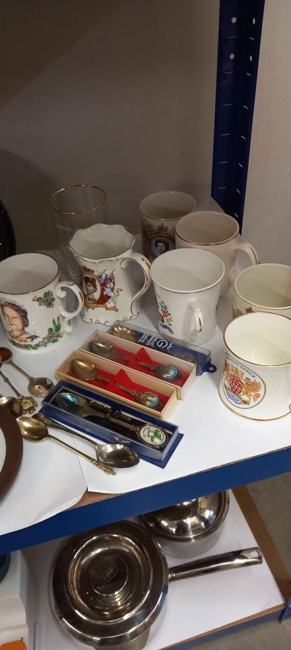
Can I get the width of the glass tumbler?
around 6.1 cm
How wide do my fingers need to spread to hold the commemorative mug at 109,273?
around 10.8 cm
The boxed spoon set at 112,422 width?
around 4.0 cm
